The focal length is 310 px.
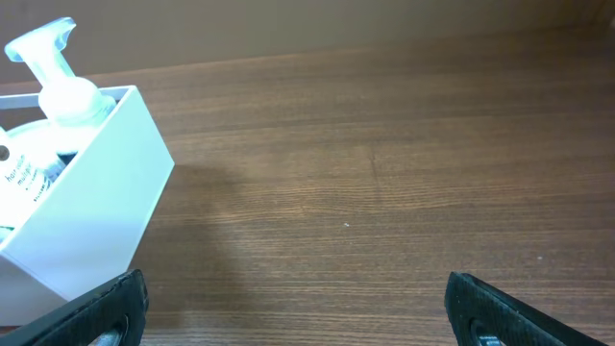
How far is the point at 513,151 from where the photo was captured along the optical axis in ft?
1.11

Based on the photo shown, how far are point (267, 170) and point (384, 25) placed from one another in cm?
37.7

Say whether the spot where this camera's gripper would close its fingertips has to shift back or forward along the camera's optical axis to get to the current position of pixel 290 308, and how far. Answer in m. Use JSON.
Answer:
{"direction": "forward", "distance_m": 0.138}

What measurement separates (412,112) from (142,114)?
316 millimetres

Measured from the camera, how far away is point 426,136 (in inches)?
14.46

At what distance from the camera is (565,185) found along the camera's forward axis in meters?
0.30

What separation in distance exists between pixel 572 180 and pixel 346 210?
0.732ft

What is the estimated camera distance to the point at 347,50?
56.7 cm

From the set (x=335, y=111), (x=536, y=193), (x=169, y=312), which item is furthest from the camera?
(x=335, y=111)

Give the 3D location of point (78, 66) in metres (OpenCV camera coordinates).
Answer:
(-0.424, -0.196, 0.577)

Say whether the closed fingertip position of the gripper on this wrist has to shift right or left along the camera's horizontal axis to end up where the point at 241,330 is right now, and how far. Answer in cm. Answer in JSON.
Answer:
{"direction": "left", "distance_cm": 4.5}

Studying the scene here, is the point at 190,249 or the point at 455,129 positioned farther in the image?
the point at 455,129

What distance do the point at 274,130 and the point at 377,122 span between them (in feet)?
0.43

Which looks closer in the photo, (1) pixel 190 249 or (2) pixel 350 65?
(1) pixel 190 249

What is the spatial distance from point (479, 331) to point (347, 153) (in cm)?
28.2

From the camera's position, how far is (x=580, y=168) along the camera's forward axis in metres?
0.31

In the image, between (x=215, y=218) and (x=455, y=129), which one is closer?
(x=215, y=218)

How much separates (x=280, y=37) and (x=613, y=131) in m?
0.48

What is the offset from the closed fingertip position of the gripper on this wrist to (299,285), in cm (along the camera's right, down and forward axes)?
(-0.4, 5.5, 15.1)

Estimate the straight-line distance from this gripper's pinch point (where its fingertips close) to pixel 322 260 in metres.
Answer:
0.17

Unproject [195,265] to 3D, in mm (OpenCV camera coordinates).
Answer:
(-94, 81, 267)

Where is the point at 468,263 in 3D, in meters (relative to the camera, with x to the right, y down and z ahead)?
(0.130, 0.073, 0.247)

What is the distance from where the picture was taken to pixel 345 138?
37.7 cm

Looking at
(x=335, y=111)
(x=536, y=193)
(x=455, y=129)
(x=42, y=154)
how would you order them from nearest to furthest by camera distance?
(x=42, y=154), (x=536, y=193), (x=455, y=129), (x=335, y=111)

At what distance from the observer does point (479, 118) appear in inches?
15.10

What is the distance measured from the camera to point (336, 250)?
0.27 meters

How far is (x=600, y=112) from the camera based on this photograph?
14.70 inches
